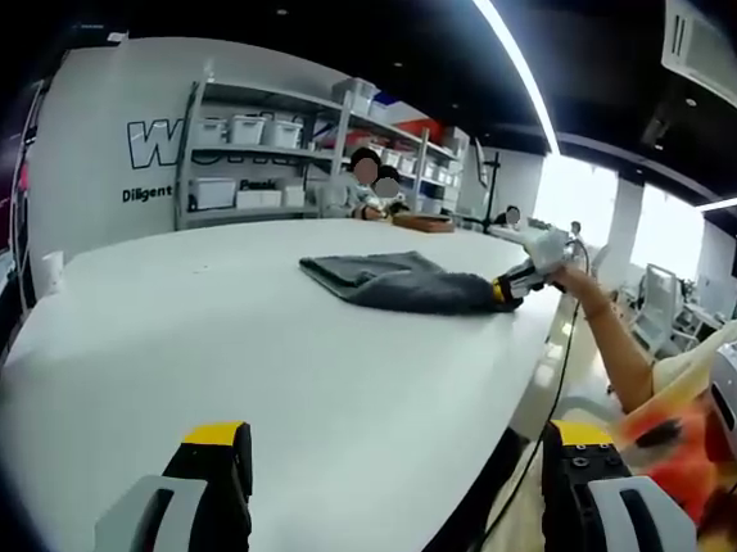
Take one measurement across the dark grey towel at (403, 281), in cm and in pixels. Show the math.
Real span ≈ 34.2 cm
Edge pixels: (311, 276), (492, 287)
Span in pixels = √((492 - 311)² + (287 - 276)²) = 181 px
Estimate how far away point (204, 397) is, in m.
0.19
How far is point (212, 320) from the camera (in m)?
0.31
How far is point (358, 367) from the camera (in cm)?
28.1
